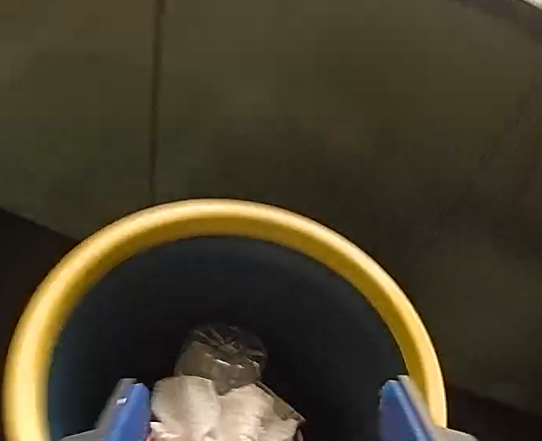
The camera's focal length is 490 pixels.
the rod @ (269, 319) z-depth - Not in this picture.
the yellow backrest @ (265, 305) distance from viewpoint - No yellow backrest in view.
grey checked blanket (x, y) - No grey checked blanket in this image.
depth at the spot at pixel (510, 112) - 46.5 cm.
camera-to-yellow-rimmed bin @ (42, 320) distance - 23.1 cm.
